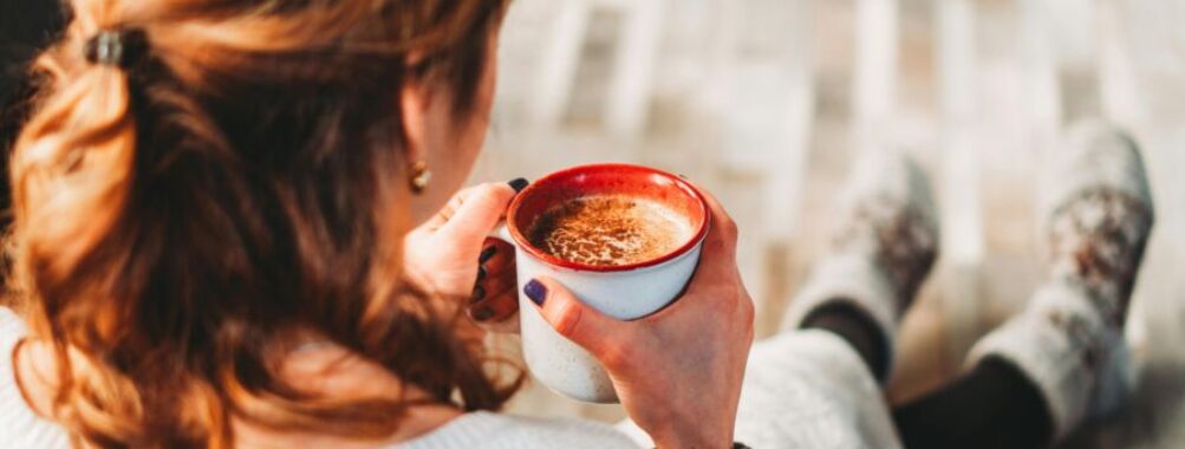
Comparing how far the spot at pixel (300,294) and the knitted wool sock at (1082,281) are from the camera, the farther is the knitted wool sock at (1082,281).
The vector from the sock cuff at (1057,352) to the knitted wool sock at (1082,281) has a length of 0.08 m.
The z-distance from the camera to the white mug body is 0.69 m.
Of the coffee and the sock cuff at (1057,352), the one sitting further away is the sock cuff.
The direct distance between the coffee at (610,230) and the spot at pixel (651,190) works out to 0.03 m.
